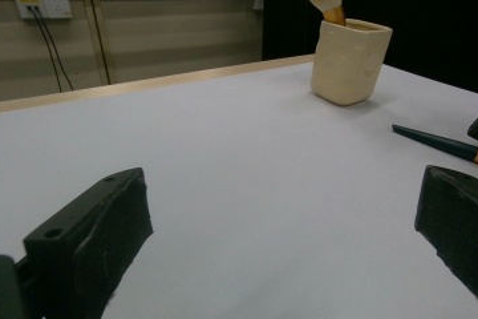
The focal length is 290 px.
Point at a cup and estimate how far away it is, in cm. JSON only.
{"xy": [352, 45], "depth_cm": 38.6}
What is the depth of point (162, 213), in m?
0.23
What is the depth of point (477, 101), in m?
0.50
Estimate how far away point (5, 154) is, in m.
0.28
